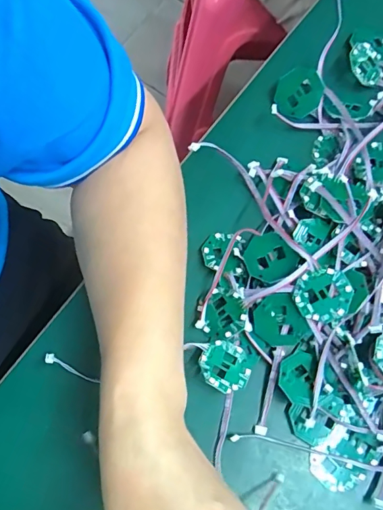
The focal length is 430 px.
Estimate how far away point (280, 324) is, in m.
0.29
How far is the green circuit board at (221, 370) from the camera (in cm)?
28.4
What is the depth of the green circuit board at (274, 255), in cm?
29.3
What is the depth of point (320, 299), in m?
0.28
